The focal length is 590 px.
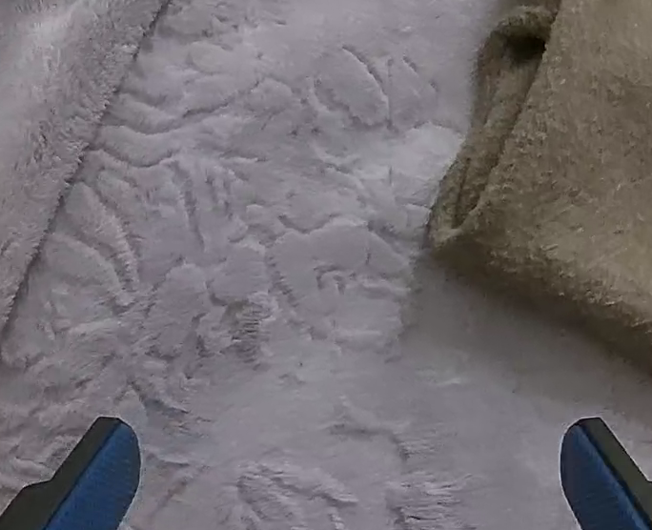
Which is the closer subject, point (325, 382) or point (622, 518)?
point (622, 518)

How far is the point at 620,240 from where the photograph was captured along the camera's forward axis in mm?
178

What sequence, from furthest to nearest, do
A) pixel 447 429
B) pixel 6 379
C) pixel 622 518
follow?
pixel 447 429, pixel 6 379, pixel 622 518

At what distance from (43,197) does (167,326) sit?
0.047m

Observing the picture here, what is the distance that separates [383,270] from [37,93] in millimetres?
109

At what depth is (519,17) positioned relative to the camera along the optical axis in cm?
19.2

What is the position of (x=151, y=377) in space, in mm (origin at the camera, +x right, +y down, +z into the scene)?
(-45, 29, 146)

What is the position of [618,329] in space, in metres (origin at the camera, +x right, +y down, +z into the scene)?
(0.099, 0.022, 0.181)

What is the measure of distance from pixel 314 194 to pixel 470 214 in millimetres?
46

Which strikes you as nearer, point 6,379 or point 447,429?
point 6,379

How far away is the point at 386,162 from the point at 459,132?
1.13 inches

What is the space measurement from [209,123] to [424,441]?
109mm

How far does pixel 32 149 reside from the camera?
14.0cm

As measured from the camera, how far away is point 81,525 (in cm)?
8.5

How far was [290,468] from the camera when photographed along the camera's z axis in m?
0.153

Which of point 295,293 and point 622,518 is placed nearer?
point 622,518

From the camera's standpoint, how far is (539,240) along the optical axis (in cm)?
17.2

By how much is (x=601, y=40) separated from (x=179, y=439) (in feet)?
0.625

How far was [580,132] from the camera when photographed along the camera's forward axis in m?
0.178

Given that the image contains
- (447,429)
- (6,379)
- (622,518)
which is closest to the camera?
(622,518)

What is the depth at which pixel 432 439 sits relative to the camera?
16.3 cm

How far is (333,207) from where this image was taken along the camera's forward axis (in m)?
0.167

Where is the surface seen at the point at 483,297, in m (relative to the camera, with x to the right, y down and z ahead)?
(0.048, 0.010, 0.174)
